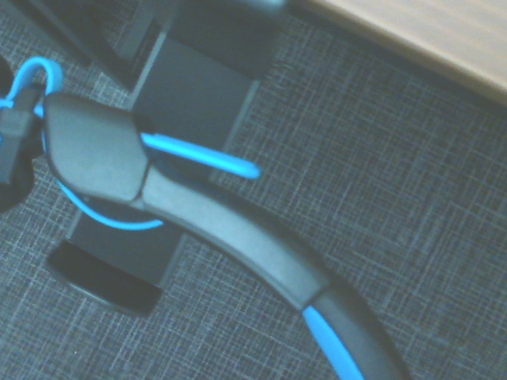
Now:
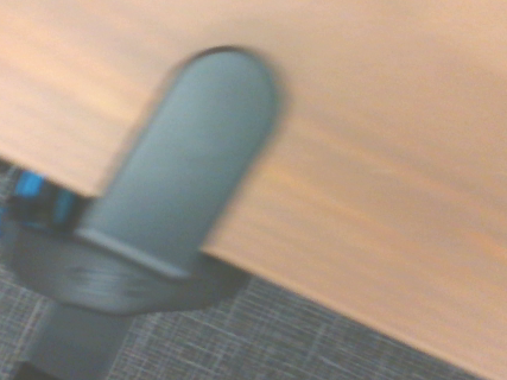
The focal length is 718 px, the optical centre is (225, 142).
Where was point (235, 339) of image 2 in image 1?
[294, 351]
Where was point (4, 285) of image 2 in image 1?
[48, 278]
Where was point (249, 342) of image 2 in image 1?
[310, 356]
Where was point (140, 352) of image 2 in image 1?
[190, 358]
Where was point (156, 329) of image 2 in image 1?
[207, 334]
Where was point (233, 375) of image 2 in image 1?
out of view
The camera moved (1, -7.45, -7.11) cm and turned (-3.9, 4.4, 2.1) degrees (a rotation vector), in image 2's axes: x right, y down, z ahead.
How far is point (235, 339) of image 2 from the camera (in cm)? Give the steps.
In image 1: (294, 351)
Lens distortion: small
With the camera's turn undone = (294, 351) rotated by (3.9, -4.4, -2.1) degrees = (244, 296)
Disparity in y = 296 - 339 = -43 px
Pixels from centre = 296 - 142 = 154 px
Depth = (focal length * move down - pixels from centre * move ahead) / disparity = (718 * (-7.45) - 154 * (-7.11)) / (-43) = (-5349.1 - (-1094.94)) / (-43) = -4254.16 / (-43) = 98.9 cm
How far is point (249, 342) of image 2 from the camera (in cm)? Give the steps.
In image 1: (310, 356)
Lens distortion: small
With the camera's turn undone = (310, 356) rotated by (3.9, -4.4, -2.1) degrees = (260, 300)
Disparity in y = 300 - 342 = -42 px
Pixels from centre = 300 - 142 = 158 px
Depth = (focal length * move down - pixels from centre * move ahead) / disparity = (718 * (-7.45) - 158 * (-7.11)) / (-42) = (-5349.1 - (-1123.38)) / (-42) = -4225.72 / (-42) = 100.6 cm
